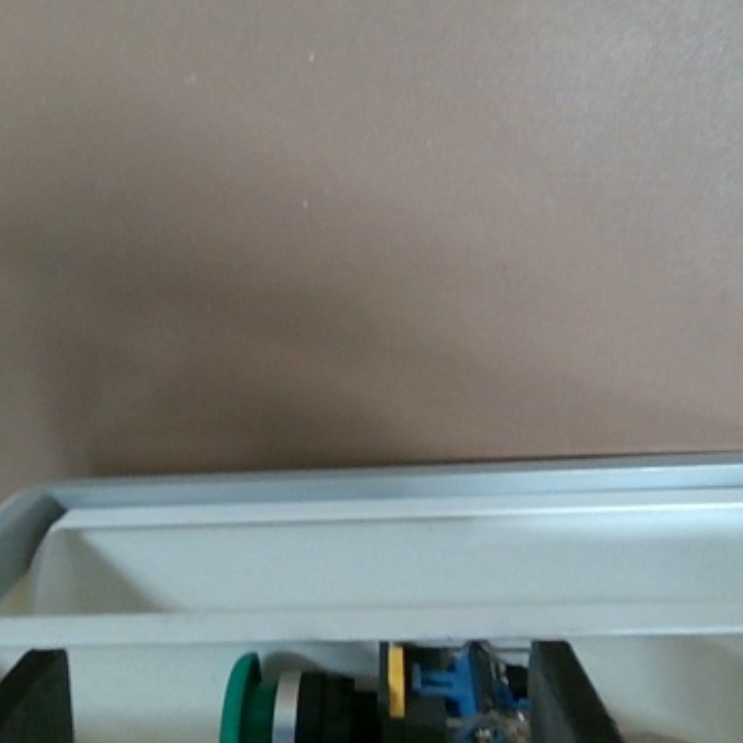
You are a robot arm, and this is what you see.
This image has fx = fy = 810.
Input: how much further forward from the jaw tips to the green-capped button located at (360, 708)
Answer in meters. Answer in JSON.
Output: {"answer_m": 0.020}
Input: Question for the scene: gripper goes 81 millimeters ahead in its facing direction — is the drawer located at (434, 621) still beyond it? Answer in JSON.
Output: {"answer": false}
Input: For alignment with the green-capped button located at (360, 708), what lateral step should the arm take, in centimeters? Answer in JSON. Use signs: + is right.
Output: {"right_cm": 1.1}
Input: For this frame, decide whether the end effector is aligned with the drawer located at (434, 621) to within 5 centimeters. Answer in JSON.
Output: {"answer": true}
